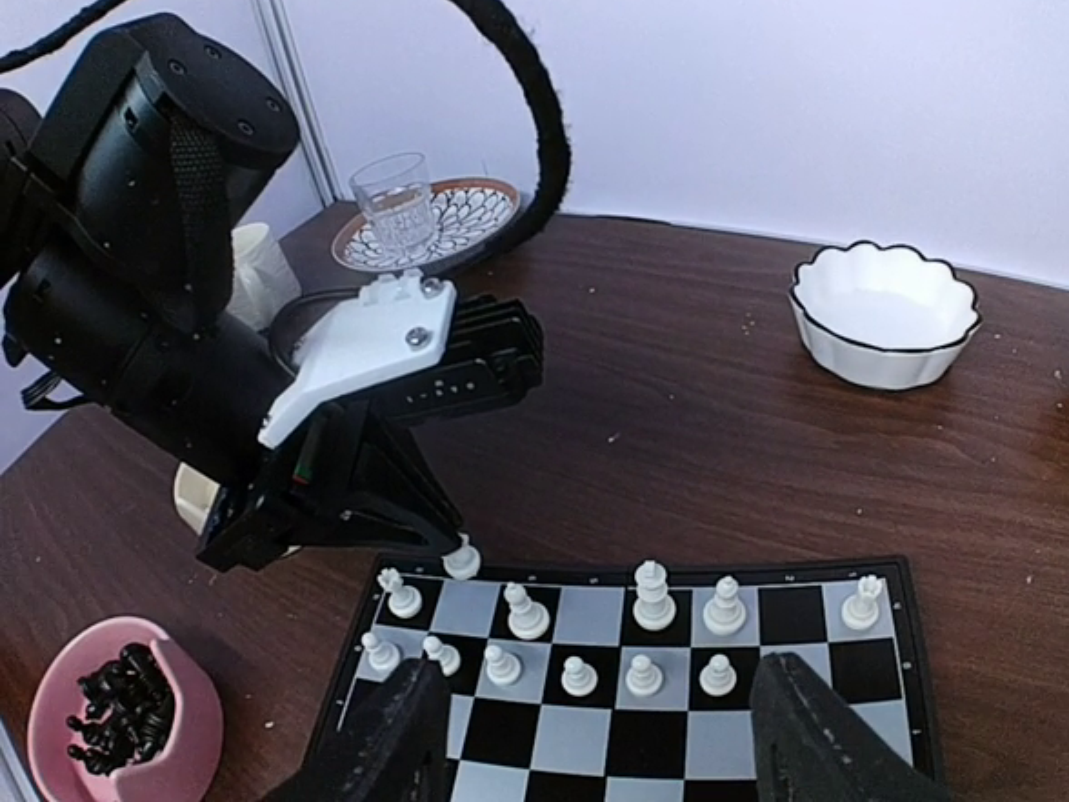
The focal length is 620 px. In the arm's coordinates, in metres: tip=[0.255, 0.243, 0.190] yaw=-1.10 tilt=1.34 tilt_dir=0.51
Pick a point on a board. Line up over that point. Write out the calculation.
Board: pixel (528, 742)
Spot straight below the gripper: below the picture
Error right in the picture ≈ -0.057 m
Error up in the picture ≈ 0.044 m
Picture right, in the arm's axes = (cos(yaw), sin(yaw)) = (cos(-1.10), sin(-1.10)) = (0.454, -0.891)
Picture up, in the arm's axes = (-sin(yaw), cos(yaw)) = (0.891, 0.454)
Move = error right × picture right + error up × picture up = -0.057 × (0.454, -0.891) + 0.044 × (0.891, 0.454) = (0.013, 0.071) m
Goal = tip + move = (0.255, 0.243) + (0.013, 0.071) = (0.268, 0.314) m
Length of the move = √(0.013² + 0.071²) = 0.072 m
Lined up before moving (within 0.02 m)? 0.072 ≥ 0.02, so no
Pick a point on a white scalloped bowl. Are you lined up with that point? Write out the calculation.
White scalloped bowl: pixel (886, 315)
Spot straight below the gripper: below the picture
Error right in the picture ≈ 0.197 m
Error up in the picture ≈ 0.327 m
Picture right, in the arm's axes = (cos(yaw), sin(yaw)) = (cos(-1.10), sin(-1.10)) = (0.454, -0.891)
Picture up, in the arm's axes = (-sin(yaw), cos(yaw)) = (0.891, 0.454)
Move = error right × picture right + error up × picture up = 0.197 × (0.454, -0.891) + 0.327 × (0.891, 0.454) = (0.381, -0.027) m
Goal = tip + move = (0.255, 0.243) + (0.381, -0.027) = (0.636, 0.216) m
Length of the move = √(0.381² + (-0.027)²) = 0.382 m
Lined up (within 0.02 m)? 0.382 ≥ 0.02, so no
